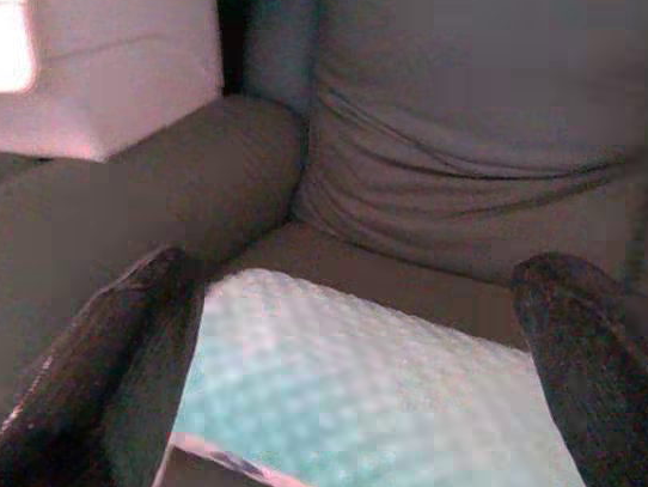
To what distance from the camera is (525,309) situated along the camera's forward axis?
97 mm

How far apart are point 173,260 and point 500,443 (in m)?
0.322

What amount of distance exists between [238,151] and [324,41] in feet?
0.668

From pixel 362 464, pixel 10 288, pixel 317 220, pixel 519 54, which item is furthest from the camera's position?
pixel 317 220

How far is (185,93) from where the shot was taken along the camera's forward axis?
2.297 feet

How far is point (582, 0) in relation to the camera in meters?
0.536

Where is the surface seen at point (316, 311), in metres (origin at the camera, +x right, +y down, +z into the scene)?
(-0.007, 0.061, 0.438)

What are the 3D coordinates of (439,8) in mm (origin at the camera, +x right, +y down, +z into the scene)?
(141, -286, 582)

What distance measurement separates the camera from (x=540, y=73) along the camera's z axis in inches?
22.54

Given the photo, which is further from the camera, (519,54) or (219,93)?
(219,93)

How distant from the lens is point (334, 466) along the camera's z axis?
349 mm

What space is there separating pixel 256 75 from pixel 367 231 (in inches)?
13.09

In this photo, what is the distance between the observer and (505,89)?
588mm

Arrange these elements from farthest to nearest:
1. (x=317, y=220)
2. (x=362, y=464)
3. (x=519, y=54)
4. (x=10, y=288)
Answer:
(x=317, y=220), (x=519, y=54), (x=10, y=288), (x=362, y=464)

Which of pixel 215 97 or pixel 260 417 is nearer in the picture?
pixel 260 417

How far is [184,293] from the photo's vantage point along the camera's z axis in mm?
85

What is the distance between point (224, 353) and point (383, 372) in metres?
0.130

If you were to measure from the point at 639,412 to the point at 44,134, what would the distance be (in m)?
0.659

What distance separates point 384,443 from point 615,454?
29.8cm

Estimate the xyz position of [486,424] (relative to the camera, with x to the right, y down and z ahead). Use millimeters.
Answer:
(116, 130, 349)

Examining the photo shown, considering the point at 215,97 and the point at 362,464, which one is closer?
the point at 362,464

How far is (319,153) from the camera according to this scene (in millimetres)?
721

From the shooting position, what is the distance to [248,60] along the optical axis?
795 millimetres
